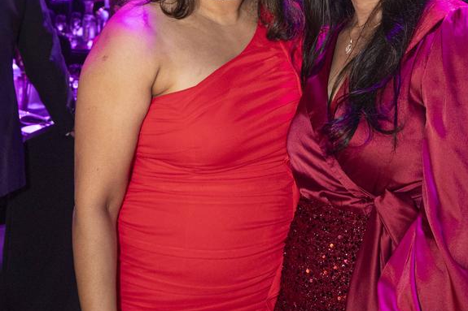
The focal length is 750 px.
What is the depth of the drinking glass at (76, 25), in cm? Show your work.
Edge pixels: (76, 12), (76, 35)
Real size ≈ 18.2 cm
Size in the image = 35 − 12 = 23 px
Distance from the camera = focal length × real size ÷ size in the image = 750 × 18.2 ÷ 23 = 593.5 cm
